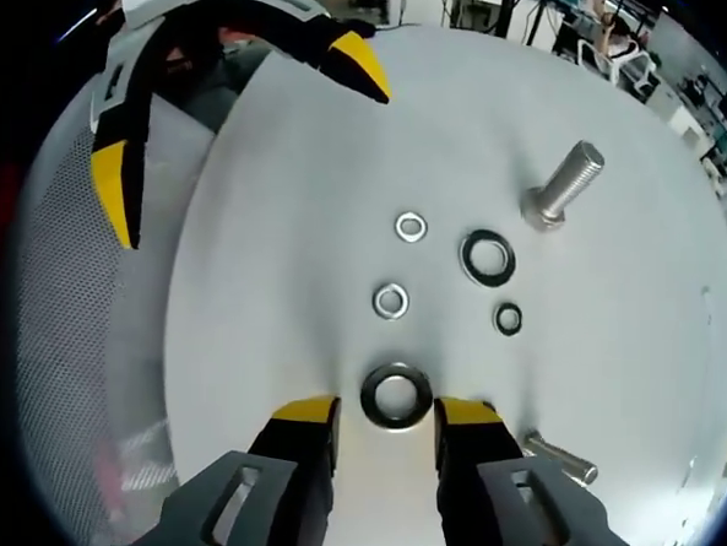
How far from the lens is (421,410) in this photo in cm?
11.2

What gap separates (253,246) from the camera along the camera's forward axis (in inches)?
5.90

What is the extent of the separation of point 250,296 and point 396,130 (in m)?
0.15

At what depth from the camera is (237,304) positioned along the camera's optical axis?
0.455ft

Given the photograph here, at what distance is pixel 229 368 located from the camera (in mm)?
127

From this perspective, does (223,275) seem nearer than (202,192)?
Yes

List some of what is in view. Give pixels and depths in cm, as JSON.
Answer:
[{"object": "large washer", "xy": [370, 396], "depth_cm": 11.6}]

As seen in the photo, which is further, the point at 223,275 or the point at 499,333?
the point at 223,275

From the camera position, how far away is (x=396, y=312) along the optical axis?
0.424 ft

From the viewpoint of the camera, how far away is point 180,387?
125 mm

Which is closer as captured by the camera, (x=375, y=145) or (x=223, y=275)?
(x=223, y=275)

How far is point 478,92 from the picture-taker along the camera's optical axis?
187mm

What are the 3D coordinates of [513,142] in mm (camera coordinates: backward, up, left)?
(-163, 105, -116)

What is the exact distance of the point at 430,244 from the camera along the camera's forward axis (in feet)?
0.46

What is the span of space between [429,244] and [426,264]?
12mm

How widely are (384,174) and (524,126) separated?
0.14 meters

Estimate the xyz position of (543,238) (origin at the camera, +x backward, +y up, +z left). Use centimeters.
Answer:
(-13.6, 2.3, -11.3)

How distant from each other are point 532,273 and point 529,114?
16.8 centimetres
